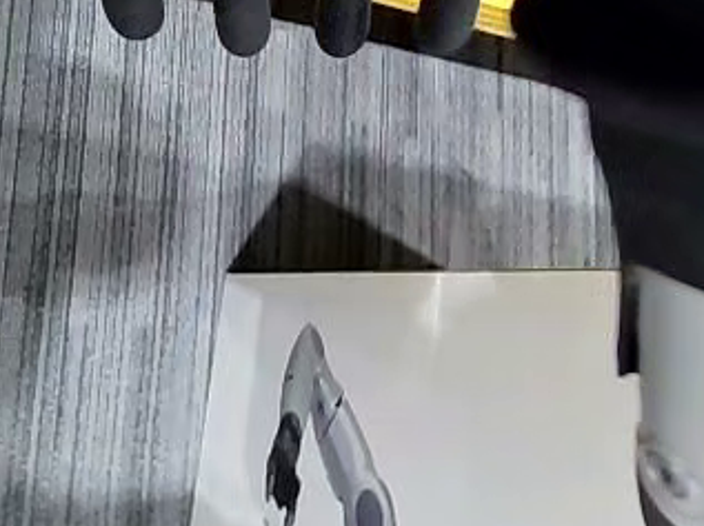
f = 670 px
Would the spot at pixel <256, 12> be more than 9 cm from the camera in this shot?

yes

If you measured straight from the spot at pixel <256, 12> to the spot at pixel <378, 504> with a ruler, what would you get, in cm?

About 26.7 cm apart.

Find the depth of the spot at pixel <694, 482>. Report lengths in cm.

Close to 7.0 cm.

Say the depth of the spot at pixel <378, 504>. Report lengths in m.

It's about 0.351 m away.

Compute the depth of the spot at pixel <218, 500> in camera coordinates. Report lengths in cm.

Somewhere near 55.6 cm.

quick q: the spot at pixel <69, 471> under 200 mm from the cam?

no

